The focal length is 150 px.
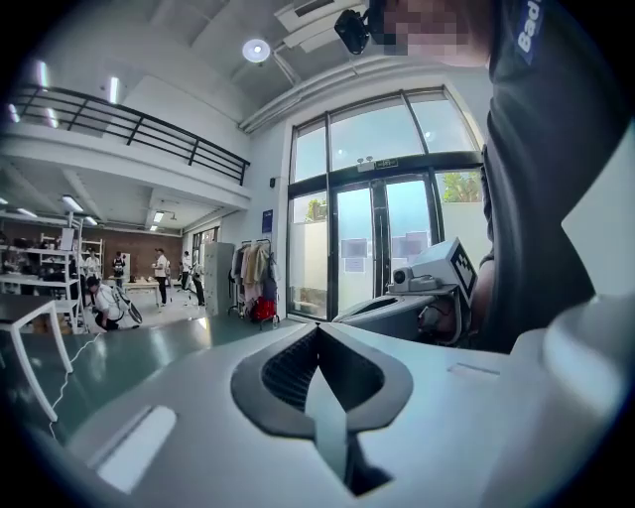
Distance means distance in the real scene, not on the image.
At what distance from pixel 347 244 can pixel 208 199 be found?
275.7 centimetres

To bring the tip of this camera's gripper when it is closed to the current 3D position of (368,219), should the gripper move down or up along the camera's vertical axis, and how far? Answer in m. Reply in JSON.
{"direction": "up", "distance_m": 0.534}

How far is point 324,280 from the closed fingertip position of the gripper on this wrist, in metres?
2.46

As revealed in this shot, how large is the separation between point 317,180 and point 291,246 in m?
1.37

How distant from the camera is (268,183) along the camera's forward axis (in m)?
2.90

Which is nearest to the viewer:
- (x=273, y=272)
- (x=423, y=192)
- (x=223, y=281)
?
(x=423, y=192)

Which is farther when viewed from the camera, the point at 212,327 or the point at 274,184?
the point at 274,184

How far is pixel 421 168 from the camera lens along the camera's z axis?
1.74m

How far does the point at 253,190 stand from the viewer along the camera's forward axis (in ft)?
10.21

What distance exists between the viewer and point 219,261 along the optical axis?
3002mm

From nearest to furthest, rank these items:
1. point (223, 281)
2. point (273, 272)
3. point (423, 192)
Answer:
1. point (423, 192)
2. point (273, 272)
3. point (223, 281)

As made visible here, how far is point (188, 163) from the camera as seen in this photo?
6.699ft

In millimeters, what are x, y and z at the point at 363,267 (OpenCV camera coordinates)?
(701, 247, 2192)

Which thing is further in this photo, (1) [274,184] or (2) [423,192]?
(1) [274,184]

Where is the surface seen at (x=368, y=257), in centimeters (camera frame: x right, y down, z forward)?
(76.8, 9.6, 216.5)

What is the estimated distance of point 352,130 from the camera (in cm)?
234.7

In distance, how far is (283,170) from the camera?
2800 mm

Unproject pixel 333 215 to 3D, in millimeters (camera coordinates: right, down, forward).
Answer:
(280, -597, 2470)

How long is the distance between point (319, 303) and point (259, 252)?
4.452 feet

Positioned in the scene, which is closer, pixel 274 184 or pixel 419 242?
pixel 419 242

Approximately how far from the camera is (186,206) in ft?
10.46

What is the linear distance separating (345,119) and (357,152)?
979mm

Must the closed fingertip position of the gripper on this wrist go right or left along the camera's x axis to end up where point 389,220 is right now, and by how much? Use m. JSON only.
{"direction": "right", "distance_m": 1.044}

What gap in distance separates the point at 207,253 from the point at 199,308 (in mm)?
1454

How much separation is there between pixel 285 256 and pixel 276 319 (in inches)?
46.50

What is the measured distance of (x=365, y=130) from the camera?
2.22 m

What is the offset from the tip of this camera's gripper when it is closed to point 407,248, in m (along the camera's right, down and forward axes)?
(1.246, -0.089, 1.789)
